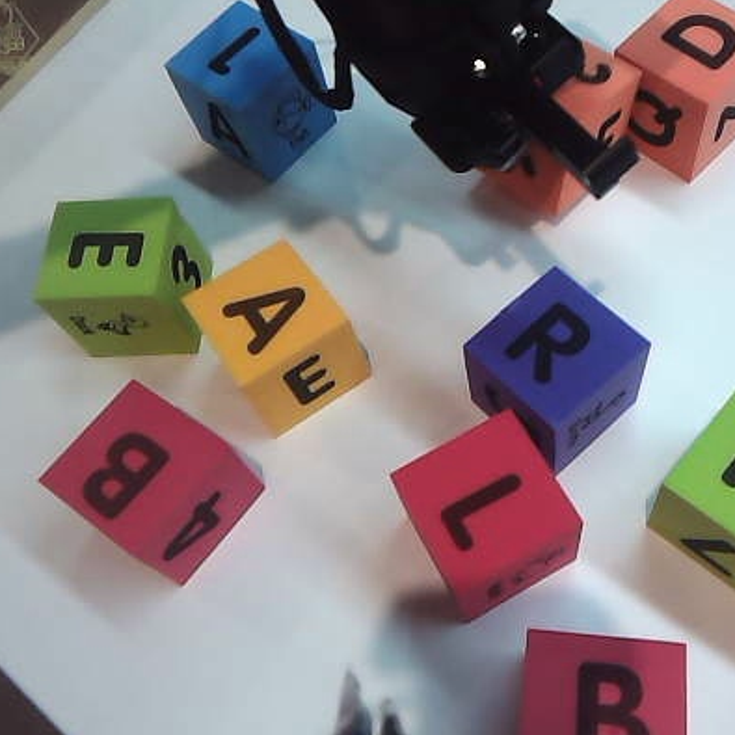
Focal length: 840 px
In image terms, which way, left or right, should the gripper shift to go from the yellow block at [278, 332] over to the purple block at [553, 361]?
right
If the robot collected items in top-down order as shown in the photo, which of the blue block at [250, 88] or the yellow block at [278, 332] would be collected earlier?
the blue block
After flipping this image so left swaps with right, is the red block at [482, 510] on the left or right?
left
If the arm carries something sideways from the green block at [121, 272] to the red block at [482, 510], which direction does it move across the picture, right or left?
right
